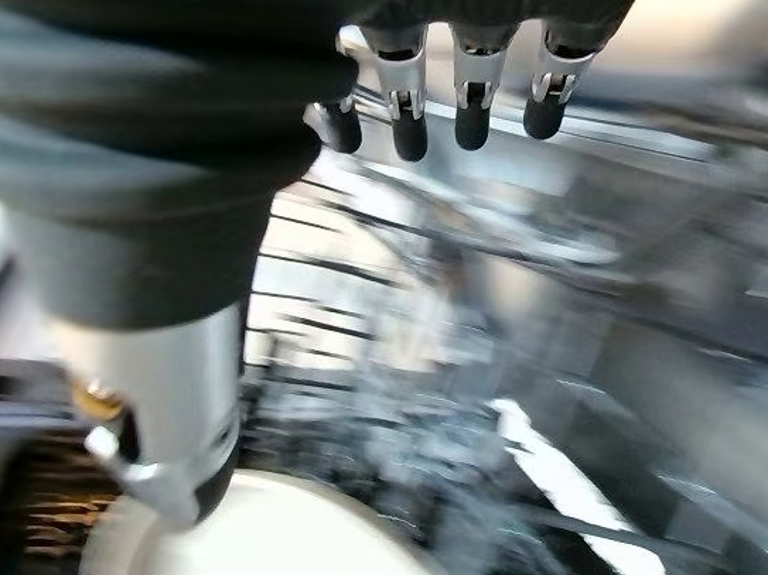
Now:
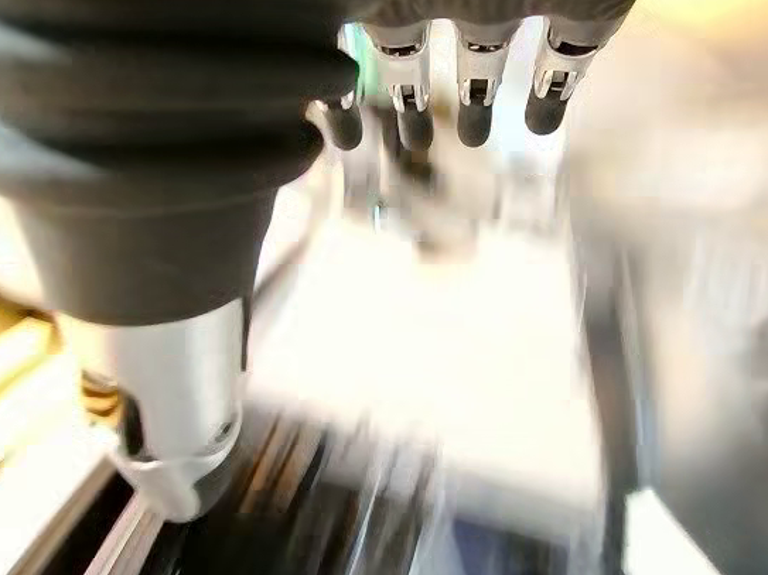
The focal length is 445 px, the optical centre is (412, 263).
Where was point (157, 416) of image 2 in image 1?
on the gripper
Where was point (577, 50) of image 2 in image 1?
on the gripper
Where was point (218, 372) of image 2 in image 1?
on the gripper
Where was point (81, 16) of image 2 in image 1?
on the gripper
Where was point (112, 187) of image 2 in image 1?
on the gripper
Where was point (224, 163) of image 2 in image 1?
on the gripper
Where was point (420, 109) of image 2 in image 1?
on the gripper
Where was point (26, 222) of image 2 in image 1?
on the gripper
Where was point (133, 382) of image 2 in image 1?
on the gripper
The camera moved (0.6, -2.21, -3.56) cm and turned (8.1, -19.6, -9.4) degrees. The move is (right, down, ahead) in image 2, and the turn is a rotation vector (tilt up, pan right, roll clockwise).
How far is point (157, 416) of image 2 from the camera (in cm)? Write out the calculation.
Match in image 1: it moves with the camera, so can't triangulate
Depth by eye ≈ 10.3 cm
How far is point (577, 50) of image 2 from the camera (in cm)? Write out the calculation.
Match in image 1: it moves with the camera, so can't triangulate
Depth by eye ≈ 12.3 cm
